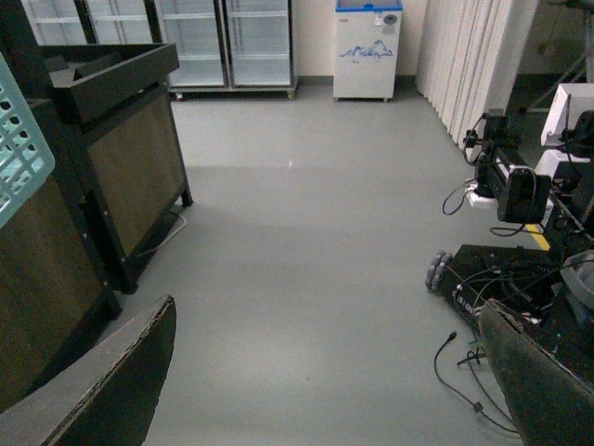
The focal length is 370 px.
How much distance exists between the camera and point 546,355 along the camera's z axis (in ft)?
0.251

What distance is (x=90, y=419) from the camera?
0.065 meters

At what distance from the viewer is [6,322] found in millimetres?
782

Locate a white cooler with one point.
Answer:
(368, 47)

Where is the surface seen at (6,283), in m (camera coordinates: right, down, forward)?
(-0.616, 0.120, 0.777)

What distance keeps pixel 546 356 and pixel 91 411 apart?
0.089 m

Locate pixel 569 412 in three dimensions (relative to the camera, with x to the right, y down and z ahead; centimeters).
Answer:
(5.3, 3.6, 7.1)

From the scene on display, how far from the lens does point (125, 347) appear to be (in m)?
0.076

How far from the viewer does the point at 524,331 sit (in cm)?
8.4

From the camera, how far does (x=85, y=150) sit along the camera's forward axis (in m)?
1.013

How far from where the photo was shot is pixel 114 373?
7.1 centimetres

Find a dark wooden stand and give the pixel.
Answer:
(129, 158)

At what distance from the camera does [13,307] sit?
31.54 inches

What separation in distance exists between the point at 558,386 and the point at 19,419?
0.322ft
